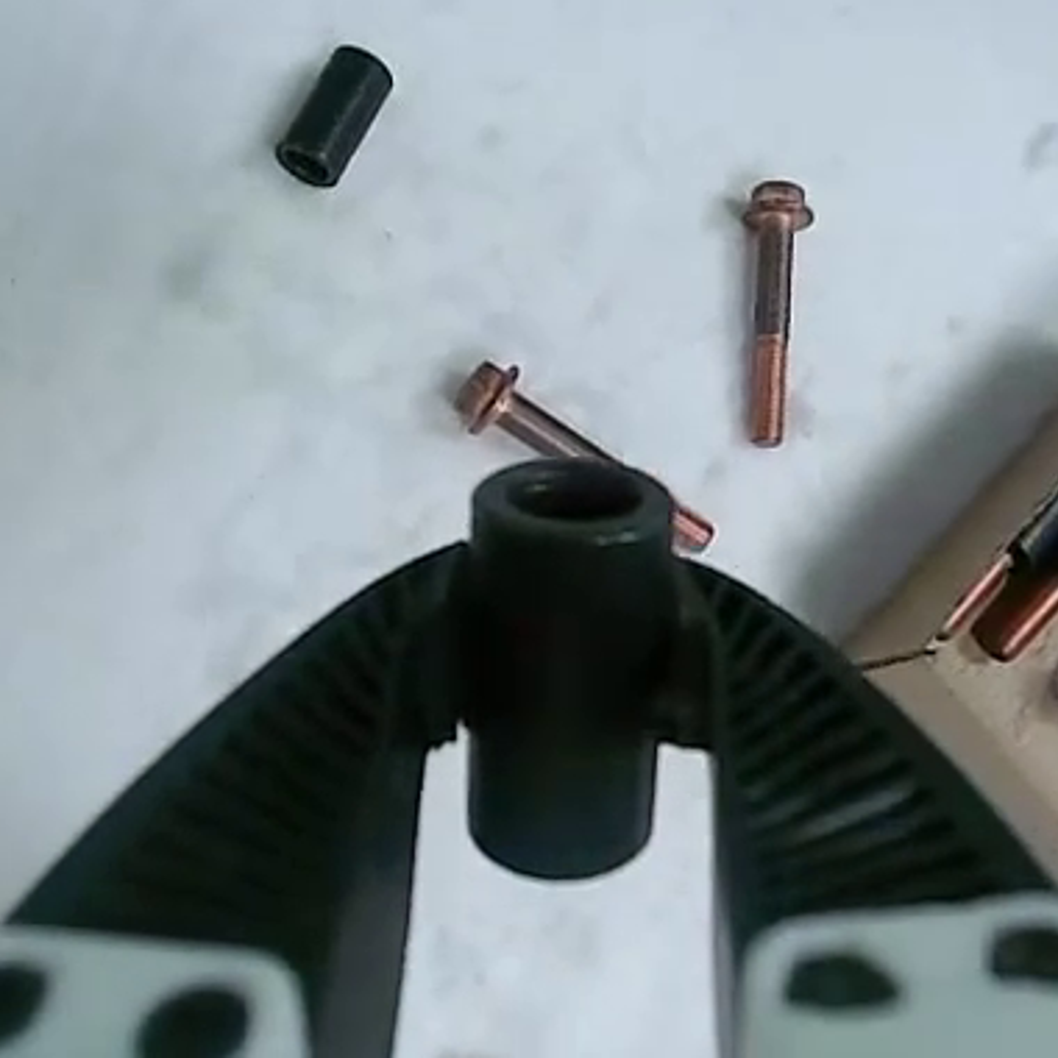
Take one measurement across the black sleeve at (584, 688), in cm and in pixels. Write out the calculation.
True size ≈ 4.1 cm
Edges: (571, 461), (595, 875)
Apparent size = √((595 - 571)² + (875 - 461)²) = 415 px
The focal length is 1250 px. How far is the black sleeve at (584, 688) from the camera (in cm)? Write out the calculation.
Distance from the camera = focal length · true size / apparent size = 1250 · 4.1 / 415 = 12.3 cm
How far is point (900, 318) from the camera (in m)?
0.361
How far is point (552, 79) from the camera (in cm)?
35.5
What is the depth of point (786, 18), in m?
0.385
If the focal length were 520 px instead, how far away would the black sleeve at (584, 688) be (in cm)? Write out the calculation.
Distance from the camera = focal length · true size / apparent size = 520 · 4.1 / 415 = 5.1 cm
